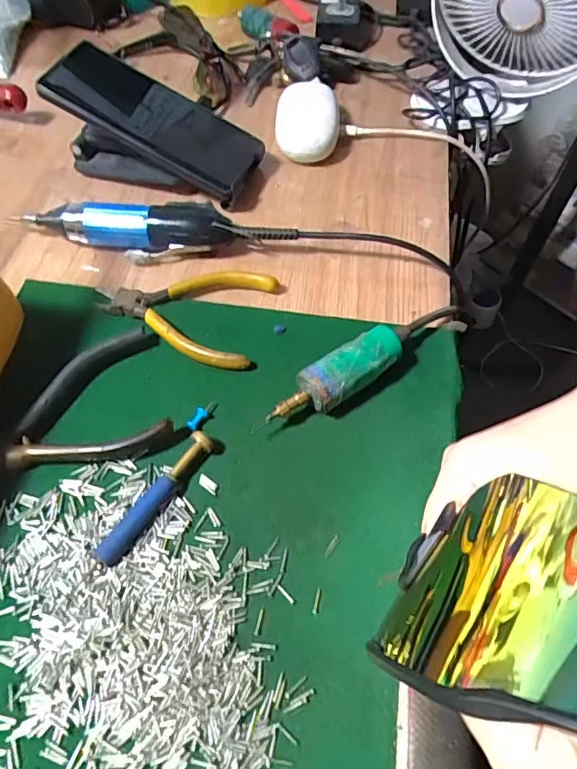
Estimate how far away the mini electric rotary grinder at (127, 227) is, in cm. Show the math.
Edges: (20, 220), (230, 220)
Actual size parallel to the image plane ≈ 16.0 cm
Size in the image = 230 - 20 = 210 px
Focal length ≈ 520 px
Depth = focal length · actual size / size in the image = 520 · 16.0 / 210 = 39.6 cm
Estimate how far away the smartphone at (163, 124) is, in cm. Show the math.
Edges: (55, 63), (249, 179)
Actual size parallel to the image plane ≈ 18.3 cm
Size in the image = √((249 - 55)² + (179 - 63)²) = 226 px
Depth = focal length · actual size / size in the image = 520 · 18.3 / 226 = 42.1 cm
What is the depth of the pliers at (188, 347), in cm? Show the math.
Edges: (102, 307), (252, 363)
Actual size parallel to the image plane ≈ 11.1 cm
Size in the image = √((252 - 102)² + (363 - 307)²) = 160 px
Depth = focal length · actual size / size in the image = 520 · 11.1 / 160 = 36.1 cm
